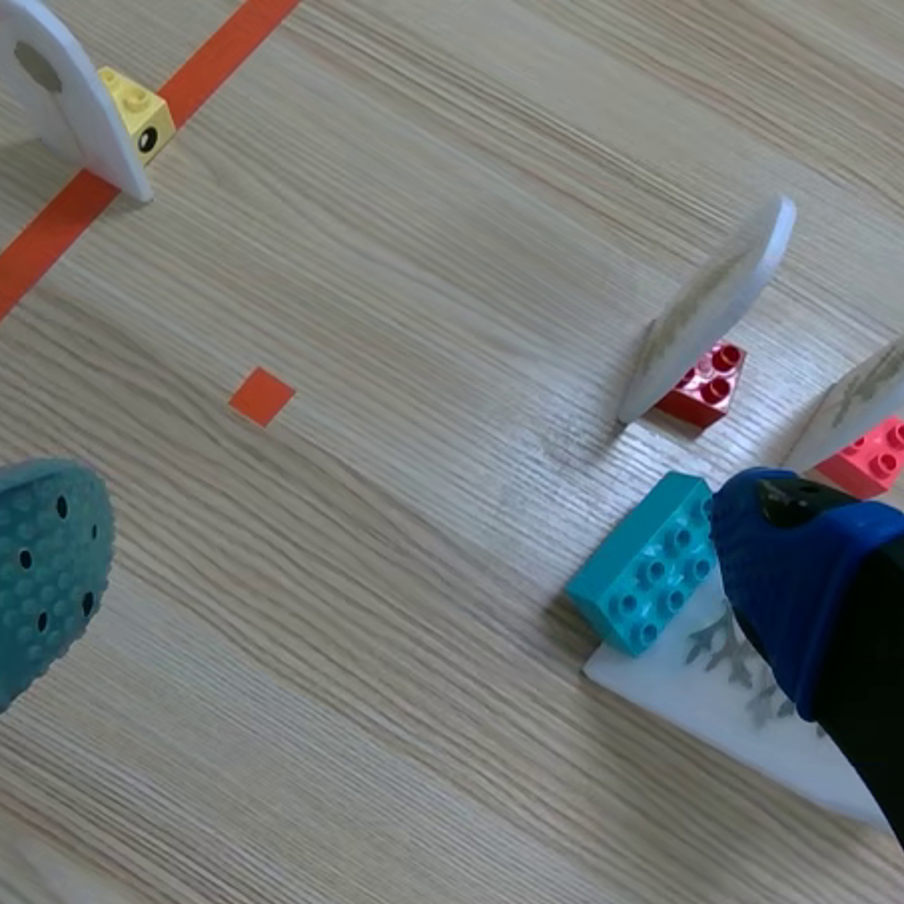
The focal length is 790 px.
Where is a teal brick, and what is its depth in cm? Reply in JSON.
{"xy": [643, 573], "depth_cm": 28.1}
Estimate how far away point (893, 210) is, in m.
0.39
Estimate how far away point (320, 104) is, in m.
0.36
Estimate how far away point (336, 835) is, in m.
0.28
